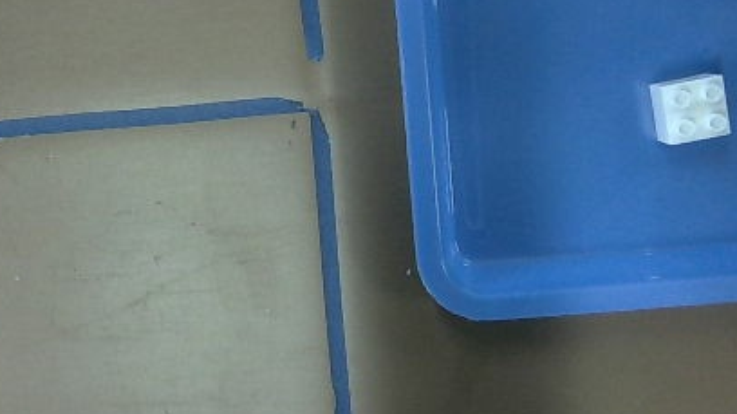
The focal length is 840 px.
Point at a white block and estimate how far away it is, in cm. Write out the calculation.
Pixel: (690, 107)
Edge pixels: (655, 114), (724, 104)
Size in pixels = sqrt((724 - 655)^2 + (114 - 104)^2) = 70 px
True size ≈ 3.6 cm
Distance = focal length * true size / size in pixels = 840 * 3.6 / 70 = 43.2 cm
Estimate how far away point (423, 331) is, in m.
0.491
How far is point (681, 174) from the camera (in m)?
0.469
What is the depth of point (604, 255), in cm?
47.7
